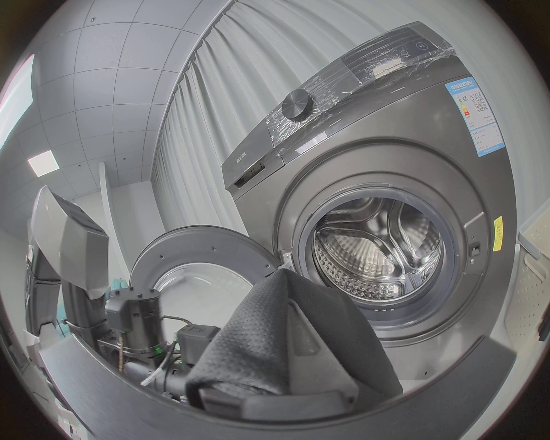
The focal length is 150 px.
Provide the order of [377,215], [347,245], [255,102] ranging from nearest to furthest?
[377,215]
[347,245]
[255,102]

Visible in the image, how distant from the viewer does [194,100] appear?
1.253 metres

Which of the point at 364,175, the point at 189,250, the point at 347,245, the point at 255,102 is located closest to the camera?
the point at 364,175

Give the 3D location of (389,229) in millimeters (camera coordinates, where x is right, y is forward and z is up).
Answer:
(387, 431, -31)

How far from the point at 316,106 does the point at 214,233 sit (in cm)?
32.4

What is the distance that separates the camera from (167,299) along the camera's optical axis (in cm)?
27.8

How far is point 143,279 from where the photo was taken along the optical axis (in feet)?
0.897

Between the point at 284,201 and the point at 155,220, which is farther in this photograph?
the point at 155,220

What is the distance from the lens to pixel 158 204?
339.1cm

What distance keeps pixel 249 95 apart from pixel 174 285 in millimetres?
1179

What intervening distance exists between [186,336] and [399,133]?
13.28 inches

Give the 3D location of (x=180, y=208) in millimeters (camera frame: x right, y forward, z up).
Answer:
(-1505, 2130, 186)

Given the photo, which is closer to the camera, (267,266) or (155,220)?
(267,266)

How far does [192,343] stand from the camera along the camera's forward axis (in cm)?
9.0

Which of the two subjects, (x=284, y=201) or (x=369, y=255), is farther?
(x=369, y=255)

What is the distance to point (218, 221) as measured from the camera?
146.9cm

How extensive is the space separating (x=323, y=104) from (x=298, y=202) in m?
0.190

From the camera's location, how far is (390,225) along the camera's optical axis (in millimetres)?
424

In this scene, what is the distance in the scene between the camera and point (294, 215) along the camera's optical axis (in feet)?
1.071

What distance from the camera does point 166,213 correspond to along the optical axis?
292.4 centimetres

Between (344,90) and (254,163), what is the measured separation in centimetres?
22.7

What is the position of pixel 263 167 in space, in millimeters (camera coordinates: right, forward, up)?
(-25, 322, 118)

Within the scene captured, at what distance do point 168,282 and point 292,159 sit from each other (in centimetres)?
38.8
